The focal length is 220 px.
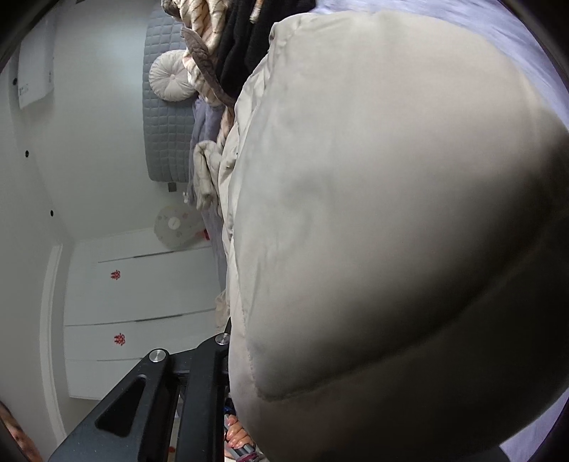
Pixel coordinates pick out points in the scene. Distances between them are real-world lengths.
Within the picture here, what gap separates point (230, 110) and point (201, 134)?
29.04 inches

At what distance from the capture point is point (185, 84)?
3.227 ft

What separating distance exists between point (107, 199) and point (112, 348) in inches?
56.71

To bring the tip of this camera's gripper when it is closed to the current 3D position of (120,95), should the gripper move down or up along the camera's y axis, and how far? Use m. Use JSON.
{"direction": "up", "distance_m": 1.103}

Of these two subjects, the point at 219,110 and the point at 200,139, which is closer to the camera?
the point at 219,110

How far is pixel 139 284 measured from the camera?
1.807 metres

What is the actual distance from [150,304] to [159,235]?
0.686 meters

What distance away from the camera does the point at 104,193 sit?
1562mm

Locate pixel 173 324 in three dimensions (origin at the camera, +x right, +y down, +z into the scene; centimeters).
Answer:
(-98.9, 79.1, 174.4)

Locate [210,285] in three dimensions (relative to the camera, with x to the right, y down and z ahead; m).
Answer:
(-0.678, 0.449, 2.025)

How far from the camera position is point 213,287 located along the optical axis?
6.640 ft

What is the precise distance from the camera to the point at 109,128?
1.166 m

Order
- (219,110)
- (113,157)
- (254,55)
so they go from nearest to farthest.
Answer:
(254,55), (219,110), (113,157)

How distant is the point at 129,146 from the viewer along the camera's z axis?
1364mm

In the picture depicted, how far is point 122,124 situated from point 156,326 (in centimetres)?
178.3

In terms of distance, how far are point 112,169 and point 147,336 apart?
154.6 cm

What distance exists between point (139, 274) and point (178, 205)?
814mm

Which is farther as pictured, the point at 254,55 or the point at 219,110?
the point at 219,110

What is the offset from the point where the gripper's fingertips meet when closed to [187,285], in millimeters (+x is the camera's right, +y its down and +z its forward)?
(-892, 413, 1825)

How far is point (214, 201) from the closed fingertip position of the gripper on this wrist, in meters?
0.877

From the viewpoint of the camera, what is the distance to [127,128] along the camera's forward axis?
4.086ft

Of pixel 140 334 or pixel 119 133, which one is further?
pixel 140 334

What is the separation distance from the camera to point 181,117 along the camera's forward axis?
1.240 meters

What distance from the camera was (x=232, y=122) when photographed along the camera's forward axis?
50.4 cm

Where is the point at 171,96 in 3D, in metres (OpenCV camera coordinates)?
(-0.683, -0.904, 1.032)

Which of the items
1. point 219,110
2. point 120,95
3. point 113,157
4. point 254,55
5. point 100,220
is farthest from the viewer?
point 100,220
